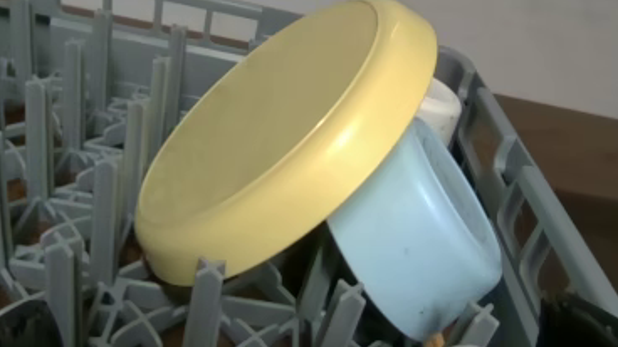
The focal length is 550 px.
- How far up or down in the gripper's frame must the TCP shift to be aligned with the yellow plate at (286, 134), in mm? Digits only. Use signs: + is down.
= 26
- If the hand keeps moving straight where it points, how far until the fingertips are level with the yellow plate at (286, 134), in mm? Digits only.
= 128
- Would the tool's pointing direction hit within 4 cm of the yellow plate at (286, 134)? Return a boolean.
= True
